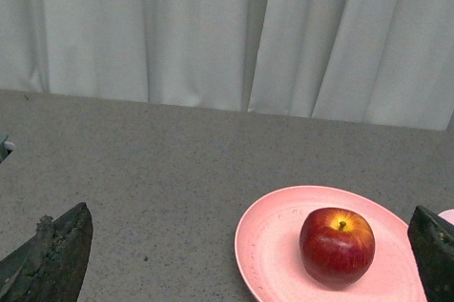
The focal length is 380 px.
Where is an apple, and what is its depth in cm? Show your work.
Location: (337, 236)
Endpoints: (337, 208), (337, 287)
Size in the image = 287 - 208 = 79 px
Real size ≈ 8.3 cm
Distance from the camera = focal length × real size / size in the image = 380 × 8.3 / 79 = 39.9 cm
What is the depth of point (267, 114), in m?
0.760
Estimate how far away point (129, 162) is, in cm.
60.5
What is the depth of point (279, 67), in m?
0.705
